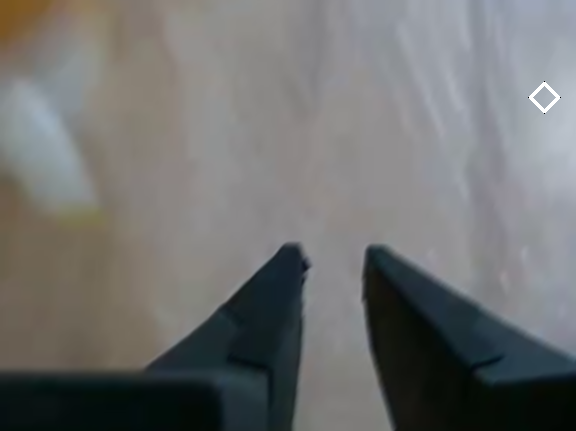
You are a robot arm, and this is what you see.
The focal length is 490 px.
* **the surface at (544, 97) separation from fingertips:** 0.19 meters
